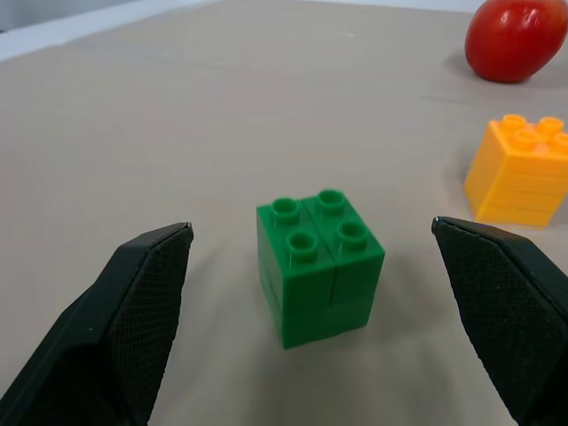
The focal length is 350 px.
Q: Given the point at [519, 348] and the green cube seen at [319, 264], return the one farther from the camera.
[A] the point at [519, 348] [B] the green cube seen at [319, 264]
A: B
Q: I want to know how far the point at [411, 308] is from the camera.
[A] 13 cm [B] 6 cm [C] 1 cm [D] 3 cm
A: A
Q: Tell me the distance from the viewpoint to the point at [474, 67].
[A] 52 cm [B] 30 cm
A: B
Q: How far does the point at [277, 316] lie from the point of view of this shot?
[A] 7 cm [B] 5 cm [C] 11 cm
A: C
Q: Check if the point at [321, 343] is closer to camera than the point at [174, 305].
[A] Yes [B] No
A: B
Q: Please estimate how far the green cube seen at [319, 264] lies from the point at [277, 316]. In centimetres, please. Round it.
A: 3 cm
